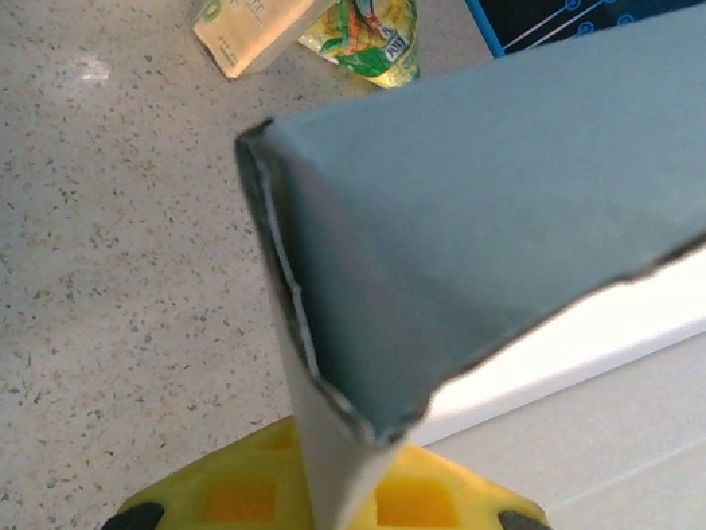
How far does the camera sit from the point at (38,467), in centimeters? about 17.6 cm
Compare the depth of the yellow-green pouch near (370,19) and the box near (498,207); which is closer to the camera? the box
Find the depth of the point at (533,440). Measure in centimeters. about 17.2 cm
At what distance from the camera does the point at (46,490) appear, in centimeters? about 17.5 cm
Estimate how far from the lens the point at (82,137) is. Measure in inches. about 9.0 in
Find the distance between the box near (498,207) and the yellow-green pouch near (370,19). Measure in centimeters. about 37.5 cm
